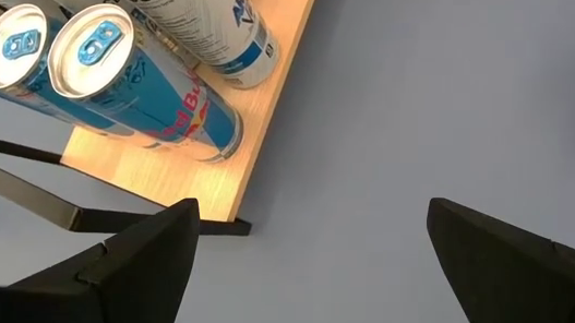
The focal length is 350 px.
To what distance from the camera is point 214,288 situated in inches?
11.63

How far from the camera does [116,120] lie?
7.19 inches

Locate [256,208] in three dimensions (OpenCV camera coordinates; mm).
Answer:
(-26, 40, 302)

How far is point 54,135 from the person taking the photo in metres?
0.391

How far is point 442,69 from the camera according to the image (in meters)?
0.284

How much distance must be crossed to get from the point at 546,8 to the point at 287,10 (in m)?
0.201

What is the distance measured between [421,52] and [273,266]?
21.4 centimetres

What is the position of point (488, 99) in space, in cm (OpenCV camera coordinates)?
(15.2, -4.7, 26.7)

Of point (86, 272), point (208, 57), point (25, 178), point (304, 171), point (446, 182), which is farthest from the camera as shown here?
point (25, 178)

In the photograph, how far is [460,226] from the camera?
0.298ft

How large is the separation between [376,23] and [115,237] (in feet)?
0.972

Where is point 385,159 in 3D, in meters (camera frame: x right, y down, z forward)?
(0.077, -0.001, 0.279)

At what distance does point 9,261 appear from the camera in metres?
0.381

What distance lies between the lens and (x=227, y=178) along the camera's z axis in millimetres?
271

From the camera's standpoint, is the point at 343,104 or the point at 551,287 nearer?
the point at 551,287

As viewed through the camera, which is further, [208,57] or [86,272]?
[208,57]

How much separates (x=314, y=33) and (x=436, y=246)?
0.875ft

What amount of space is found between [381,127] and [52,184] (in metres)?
0.343

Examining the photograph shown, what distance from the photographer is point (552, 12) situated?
26.9 centimetres

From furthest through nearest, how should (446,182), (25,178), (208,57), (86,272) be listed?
(25,178), (446,182), (208,57), (86,272)

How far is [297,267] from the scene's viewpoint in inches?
10.96

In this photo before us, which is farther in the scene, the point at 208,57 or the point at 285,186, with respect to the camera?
the point at 285,186

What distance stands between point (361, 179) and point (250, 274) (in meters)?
0.118
